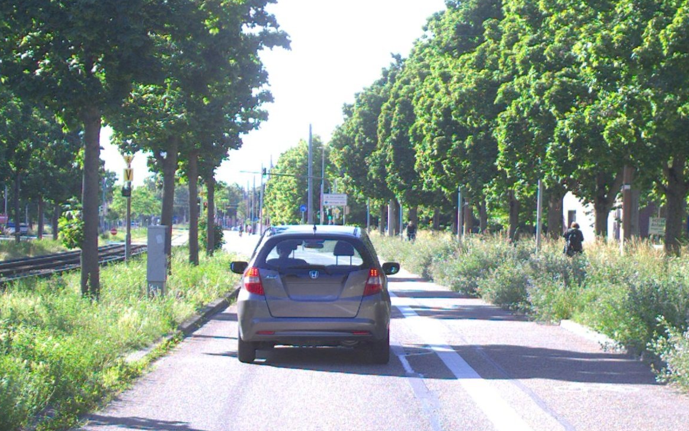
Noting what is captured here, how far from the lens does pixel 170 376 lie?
19776 mm

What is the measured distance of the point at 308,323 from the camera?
21.1 m

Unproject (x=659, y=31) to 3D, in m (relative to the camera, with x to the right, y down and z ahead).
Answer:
(6.80, -3.95, 43.85)

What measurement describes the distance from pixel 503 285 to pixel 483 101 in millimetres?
25809

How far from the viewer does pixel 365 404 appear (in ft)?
56.1

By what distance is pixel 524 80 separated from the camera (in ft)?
185

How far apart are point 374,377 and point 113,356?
2628 millimetres

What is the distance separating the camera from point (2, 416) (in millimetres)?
12835

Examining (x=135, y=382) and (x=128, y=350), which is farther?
(x=128, y=350)

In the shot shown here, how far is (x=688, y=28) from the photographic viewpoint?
3838 cm

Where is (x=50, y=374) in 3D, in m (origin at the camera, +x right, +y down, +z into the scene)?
(-2.18, 1.17, 15.08)

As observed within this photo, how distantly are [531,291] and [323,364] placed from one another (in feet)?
51.9

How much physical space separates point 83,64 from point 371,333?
899cm

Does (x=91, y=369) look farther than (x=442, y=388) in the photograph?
No

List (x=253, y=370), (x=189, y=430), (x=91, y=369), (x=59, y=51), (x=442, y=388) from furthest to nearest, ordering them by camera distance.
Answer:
(x=59, y=51) → (x=253, y=370) → (x=442, y=388) → (x=91, y=369) → (x=189, y=430)

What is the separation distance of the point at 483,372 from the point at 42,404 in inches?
324

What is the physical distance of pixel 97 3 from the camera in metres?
27.3

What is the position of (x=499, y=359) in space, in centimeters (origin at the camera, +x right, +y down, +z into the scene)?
(176, 163, 2304)

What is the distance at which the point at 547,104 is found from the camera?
54347 mm

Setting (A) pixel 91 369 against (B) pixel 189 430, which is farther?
(A) pixel 91 369

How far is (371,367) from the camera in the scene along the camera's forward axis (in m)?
21.3

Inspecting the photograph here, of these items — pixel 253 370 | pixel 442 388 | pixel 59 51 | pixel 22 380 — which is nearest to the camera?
pixel 22 380

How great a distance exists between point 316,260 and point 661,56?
61.1ft
